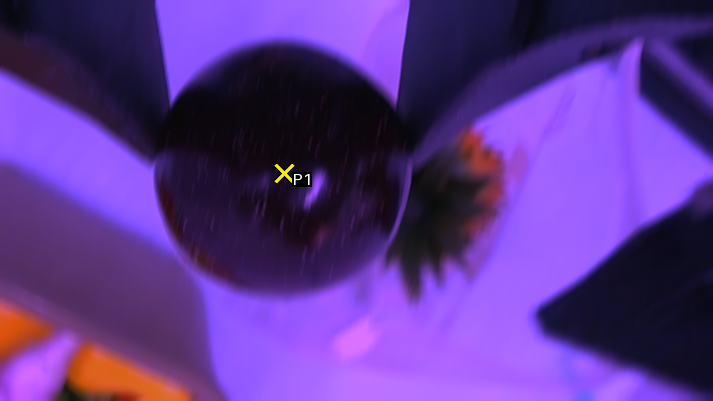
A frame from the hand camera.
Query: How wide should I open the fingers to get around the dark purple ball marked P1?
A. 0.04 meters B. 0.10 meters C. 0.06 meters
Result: C.
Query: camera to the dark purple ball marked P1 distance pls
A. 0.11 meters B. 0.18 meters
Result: A.
